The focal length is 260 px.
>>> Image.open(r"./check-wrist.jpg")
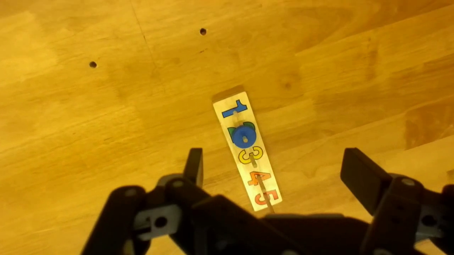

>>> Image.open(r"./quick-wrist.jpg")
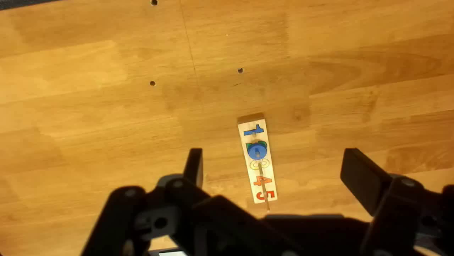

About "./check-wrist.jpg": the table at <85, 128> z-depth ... 39.3 centimeters
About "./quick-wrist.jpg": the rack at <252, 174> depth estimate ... 57.1 centimeters
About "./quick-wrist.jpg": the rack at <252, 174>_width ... 5.4 centimeters
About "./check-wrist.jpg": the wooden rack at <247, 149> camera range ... 42.8 centimeters
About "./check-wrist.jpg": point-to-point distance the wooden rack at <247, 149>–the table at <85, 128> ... 25.2 centimeters
